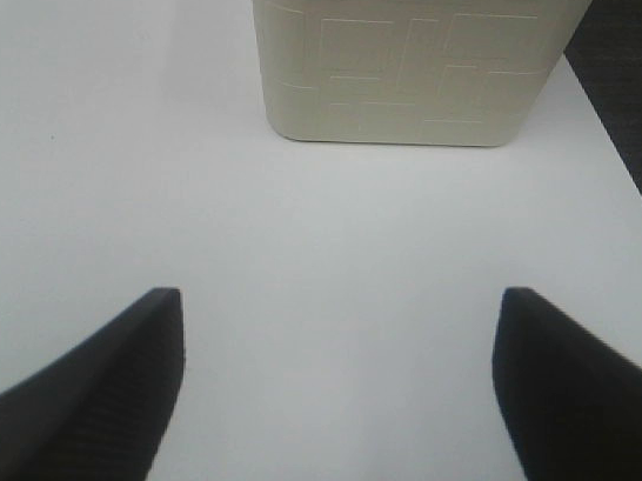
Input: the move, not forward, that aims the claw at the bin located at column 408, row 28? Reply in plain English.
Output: 43 mm to the right and 33 mm up in the gripper's own frame.
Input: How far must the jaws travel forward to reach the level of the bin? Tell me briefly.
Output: Still 237 mm.
